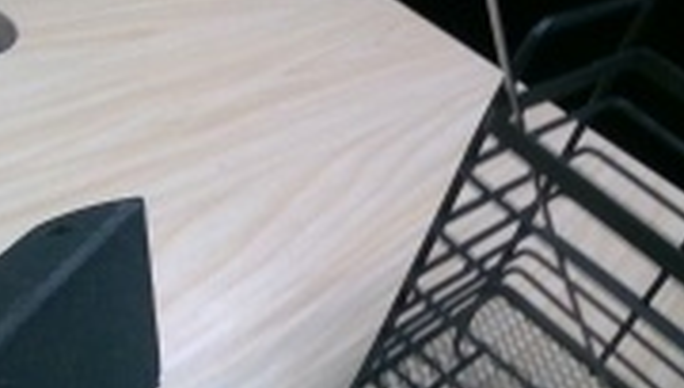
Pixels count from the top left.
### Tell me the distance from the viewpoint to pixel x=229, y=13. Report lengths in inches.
17.5in.

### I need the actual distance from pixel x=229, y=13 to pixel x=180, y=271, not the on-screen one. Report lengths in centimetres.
19.4cm.

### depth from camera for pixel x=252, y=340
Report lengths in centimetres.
27.7cm.

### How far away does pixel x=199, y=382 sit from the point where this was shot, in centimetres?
25.9cm.

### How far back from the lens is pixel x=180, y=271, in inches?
11.5in.

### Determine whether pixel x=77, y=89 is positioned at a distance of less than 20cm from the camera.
No.

